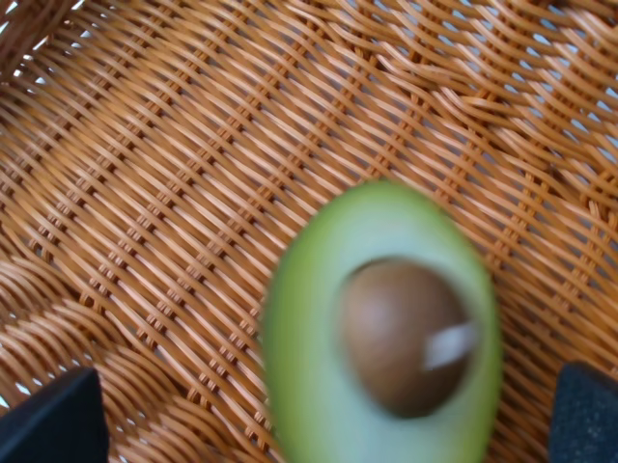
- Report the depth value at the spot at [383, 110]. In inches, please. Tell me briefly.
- 8.1 in or so.
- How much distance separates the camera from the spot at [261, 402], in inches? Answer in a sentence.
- The spot at [261, 402] sits about 7.4 in away.
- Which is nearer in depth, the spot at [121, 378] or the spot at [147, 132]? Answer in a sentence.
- The nearer one is the spot at [121, 378].
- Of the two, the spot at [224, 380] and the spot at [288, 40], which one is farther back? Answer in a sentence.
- The spot at [288, 40] is more distant.
